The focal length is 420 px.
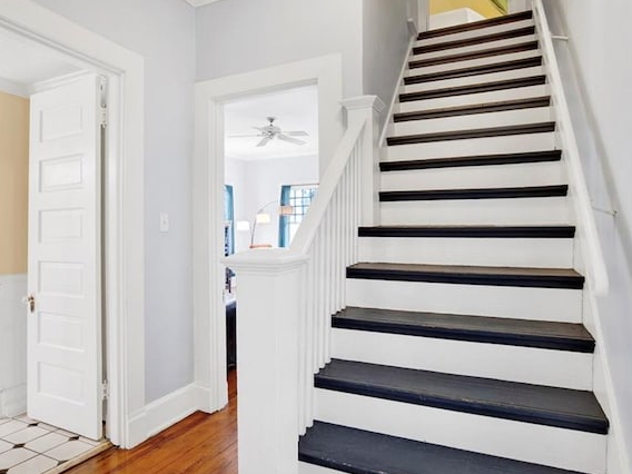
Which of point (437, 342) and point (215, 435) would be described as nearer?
point (437, 342)

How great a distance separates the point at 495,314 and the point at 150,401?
2.08 metres

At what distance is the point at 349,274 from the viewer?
2.13 meters

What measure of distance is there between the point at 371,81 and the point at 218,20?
3.92 feet

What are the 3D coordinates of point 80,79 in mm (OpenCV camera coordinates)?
(-1455, -974, 2581)

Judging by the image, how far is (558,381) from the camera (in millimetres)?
1573

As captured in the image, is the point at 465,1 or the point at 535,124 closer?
the point at 535,124

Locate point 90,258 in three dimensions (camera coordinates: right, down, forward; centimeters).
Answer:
(-133, 13, 248)

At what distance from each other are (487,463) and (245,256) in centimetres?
109

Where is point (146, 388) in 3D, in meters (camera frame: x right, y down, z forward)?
(-1.04, 0.93, 2.57)

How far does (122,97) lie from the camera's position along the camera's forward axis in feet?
7.95

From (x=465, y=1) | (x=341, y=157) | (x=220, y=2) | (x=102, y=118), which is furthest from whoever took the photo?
(x=465, y=1)

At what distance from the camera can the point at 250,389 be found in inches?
56.8

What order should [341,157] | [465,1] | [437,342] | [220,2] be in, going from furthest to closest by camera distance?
[465,1] > [220,2] > [341,157] > [437,342]

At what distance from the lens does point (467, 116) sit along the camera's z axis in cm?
283

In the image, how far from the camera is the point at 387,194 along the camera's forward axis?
2561mm

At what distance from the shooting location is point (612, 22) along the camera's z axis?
1409 mm

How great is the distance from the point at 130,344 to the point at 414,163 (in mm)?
2029

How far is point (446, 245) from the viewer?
2190 millimetres

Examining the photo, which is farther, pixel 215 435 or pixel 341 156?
pixel 215 435

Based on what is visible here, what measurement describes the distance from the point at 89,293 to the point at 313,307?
155 centimetres

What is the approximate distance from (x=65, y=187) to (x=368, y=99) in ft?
6.43

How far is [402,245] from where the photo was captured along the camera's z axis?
230 centimetres
